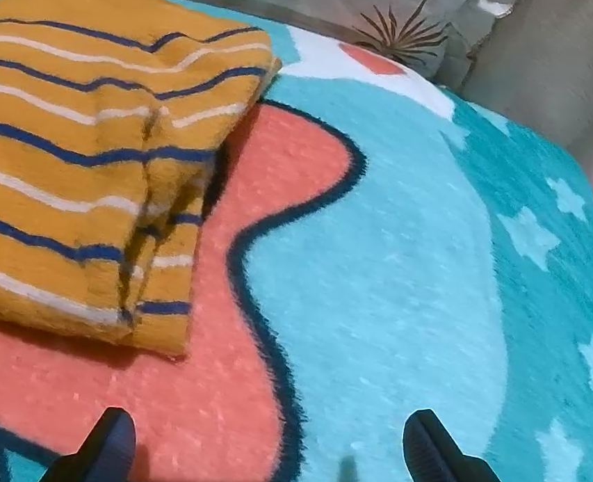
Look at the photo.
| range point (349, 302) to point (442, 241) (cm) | 8 |
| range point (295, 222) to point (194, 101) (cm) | 8 |
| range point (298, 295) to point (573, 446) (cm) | 21 |
